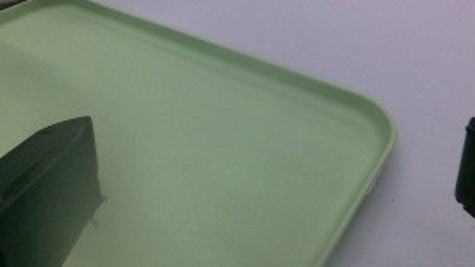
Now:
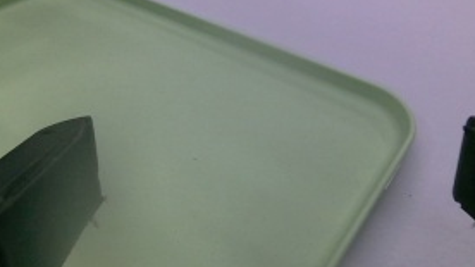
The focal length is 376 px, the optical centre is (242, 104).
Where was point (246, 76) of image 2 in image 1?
[233, 89]
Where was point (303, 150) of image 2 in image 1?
[289, 160]
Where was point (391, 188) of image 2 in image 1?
[374, 194]
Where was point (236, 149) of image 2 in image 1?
[224, 160]
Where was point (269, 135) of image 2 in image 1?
[255, 146]
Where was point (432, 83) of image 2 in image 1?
[414, 90]
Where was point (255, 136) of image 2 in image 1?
[242, 148]
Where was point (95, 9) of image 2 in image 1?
[85, 27]
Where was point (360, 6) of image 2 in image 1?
[343, 17]
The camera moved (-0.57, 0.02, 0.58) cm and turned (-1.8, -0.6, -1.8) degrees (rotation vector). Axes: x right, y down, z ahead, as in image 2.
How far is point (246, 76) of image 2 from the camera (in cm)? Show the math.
Same point in image 1: (233, 89)
Lens distortion: small
Without the rotation = (233, 89) rotated by (1.8, 0.6, 1.8) degrees = (238, 77)
Shift in x = 238 − 246 = -8 px, too small to triangulate
Depth ≈ 25.6 cm
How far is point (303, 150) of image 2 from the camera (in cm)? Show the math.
Same point in image 1: (289, 160)
Lens distortion: small
Without the rotation = (289, 160) rotated by (1.8, 0.6, 1.8) degrees = (291, 150)
Shift in x = 291 − 303 = -12 px
Pixels from centre = 291 − 242 = 49 px
Depth = (focal length × move right − pixels from centre × move ahead) / shift = (376 × (-0.57) − 49 × 0.58) / (-12) = (-214.32 − 28.42) / (-12) = -242.74 / (-12) = 20.2 cm
